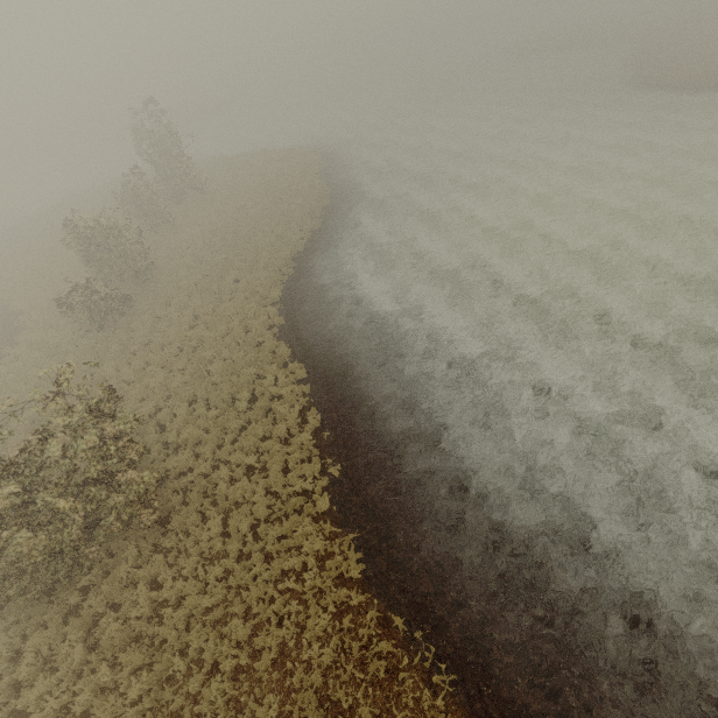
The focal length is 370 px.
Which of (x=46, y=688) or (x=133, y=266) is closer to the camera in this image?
(x=46, y=688)

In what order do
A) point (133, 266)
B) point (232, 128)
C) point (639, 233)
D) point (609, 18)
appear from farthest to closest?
1. point (609, 18)
2. point (232, 128)
3. point (133, 266)
4. point (639, 233)

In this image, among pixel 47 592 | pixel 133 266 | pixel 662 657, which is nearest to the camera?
pixel 662 657

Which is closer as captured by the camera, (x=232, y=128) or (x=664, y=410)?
(x=664, y=410)

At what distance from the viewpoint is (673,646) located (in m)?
8.39

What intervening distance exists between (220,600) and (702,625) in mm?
12005

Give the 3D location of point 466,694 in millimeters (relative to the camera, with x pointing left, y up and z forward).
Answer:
(-2438, -7575, 8358)

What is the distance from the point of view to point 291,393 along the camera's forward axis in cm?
1553

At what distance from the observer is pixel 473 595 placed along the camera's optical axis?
9690 mm

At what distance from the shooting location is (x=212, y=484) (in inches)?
522

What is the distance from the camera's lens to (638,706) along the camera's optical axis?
7806 millimetres

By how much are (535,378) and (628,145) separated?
2639 cm

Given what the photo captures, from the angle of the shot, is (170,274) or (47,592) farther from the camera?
(170,274)

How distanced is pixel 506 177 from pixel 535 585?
90.9 feet

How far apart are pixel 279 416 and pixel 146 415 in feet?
19.4

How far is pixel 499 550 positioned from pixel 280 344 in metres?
12.6

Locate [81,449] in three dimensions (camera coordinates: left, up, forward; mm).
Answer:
(7410, -2411, 10001)

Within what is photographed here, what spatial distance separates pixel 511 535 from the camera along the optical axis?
10.6 meters

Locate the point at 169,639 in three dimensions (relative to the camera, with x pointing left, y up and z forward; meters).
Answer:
(4.99, -7.39, 9.84)

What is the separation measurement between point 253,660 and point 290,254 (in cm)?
2066

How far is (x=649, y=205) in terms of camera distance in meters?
22.3

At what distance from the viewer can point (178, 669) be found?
948 centimetres
